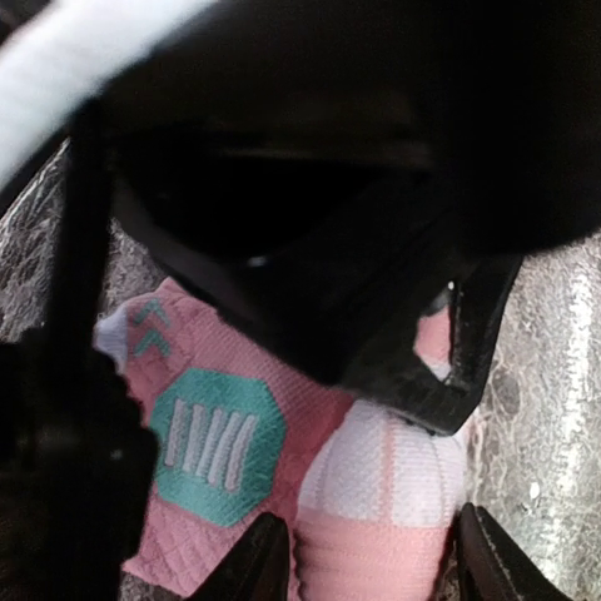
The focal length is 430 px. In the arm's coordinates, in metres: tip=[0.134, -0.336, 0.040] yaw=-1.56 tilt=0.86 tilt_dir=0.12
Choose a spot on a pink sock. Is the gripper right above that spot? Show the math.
Pink sock: at (380, 500)
Spot straight below the gripper: (371, 526)
Offset right in the picture: about 0.003 m
Offset up in the picture: about 0.007 m
Picture right, in the arm's axes = (cos(yaw), sin(yaw)) = (cos(-1.56), sin(-1.56)) = (0.011, -1.000)
Picture up, in the arm's axes = (-sin(yaw), cos(yaw)) = (1.000, 0.011)
Move = offset right * picture right + offset up * picture up = 0.003 * (0.011, -1.000) + 0.007 * (1.000, 0.011) = (0.007, -0.003) m
Target = tip + move = (0.134, -0.336) + (0.007, -0.003) = (0.141, -0.339) m
Length of the move = sqrt(0.007^2 + (-0.003)^2) = 0.008 m
Lined up (within 0.02 m)? 0.008 < 0.02, so yes
